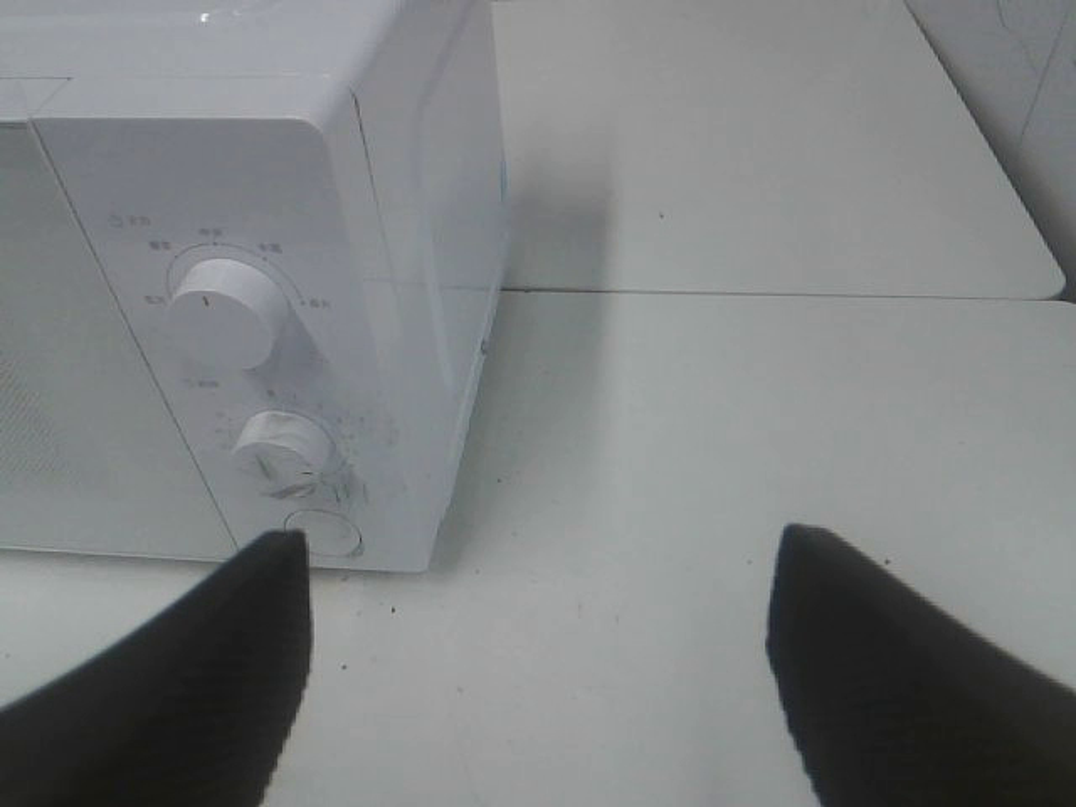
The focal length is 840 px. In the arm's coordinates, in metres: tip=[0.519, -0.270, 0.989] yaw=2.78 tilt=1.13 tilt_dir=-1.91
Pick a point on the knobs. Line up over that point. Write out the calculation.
Knobs: pixel (227, 310)
Where the gripper would land: below the image
Gap right in the image ≈ -0.104 m
Gap up in the image ≈ 0.151 m
Image right, in the arm's axes = (cos(yaw), sin(yaw)) = (cos(2.78), sin(2.78)) = (-0.935, 0.354)
Image up, in the arm's axes = (-sin(yaw), cos(yaw)) = (-0.354, -0.935)
Move = gap right × image right + gap up × image up = -0.104 × (-0.935, 0.354) + 0.151 × (-0.354, -0.935) = (0.044, -0.178) m
Target = tip + move = (0.519, -0.270) + (0.044, -0.178) = (0.563, -0.448) m
Length of the move = √(0.044² + (-0.178)²) = 0.183 m
Lined up to begin with (within 0.02 m)? 0.183 ≥ 0.02, so no
